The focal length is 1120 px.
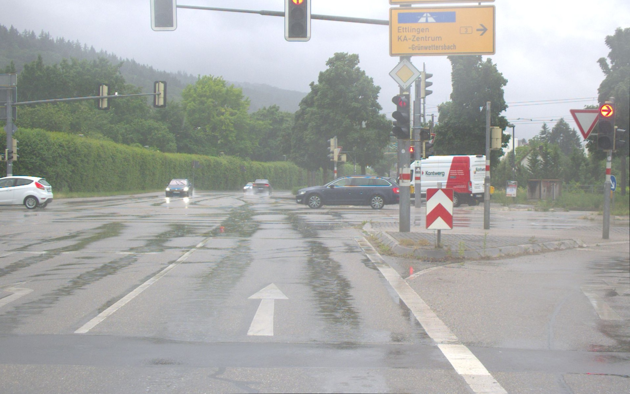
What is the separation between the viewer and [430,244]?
21.2m

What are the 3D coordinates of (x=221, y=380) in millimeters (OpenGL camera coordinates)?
(-670, -1364, -8259)

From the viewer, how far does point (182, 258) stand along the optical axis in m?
18.8

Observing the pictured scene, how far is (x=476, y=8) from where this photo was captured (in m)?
27.6

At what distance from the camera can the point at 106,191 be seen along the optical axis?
246ft

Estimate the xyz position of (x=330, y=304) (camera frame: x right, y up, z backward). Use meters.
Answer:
(0.33, -2.05, -20.78)

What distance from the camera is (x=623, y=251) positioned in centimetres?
2396

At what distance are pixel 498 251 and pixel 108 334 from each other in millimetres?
11579

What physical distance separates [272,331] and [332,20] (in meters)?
17.9

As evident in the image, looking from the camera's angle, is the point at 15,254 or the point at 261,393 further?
the point at 15,254

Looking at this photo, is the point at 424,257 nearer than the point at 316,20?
Yes

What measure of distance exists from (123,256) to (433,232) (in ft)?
18.6

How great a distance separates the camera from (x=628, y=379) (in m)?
8.73

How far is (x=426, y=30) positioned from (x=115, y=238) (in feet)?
30.6

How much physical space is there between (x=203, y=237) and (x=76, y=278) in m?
9.17

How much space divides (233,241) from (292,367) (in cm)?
1526

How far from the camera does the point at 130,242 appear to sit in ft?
76.9

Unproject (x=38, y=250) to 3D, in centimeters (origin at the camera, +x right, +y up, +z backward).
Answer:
(-507, -106, -2077)

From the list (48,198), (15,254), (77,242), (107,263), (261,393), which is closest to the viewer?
(261,393)

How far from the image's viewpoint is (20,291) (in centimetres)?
1394

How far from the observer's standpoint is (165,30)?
91.4 ft

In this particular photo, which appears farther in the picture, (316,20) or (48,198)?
(48,198)

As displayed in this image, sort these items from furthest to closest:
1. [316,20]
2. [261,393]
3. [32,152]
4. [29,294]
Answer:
[32,152] → [316,20] → [29,294] → [261,393]
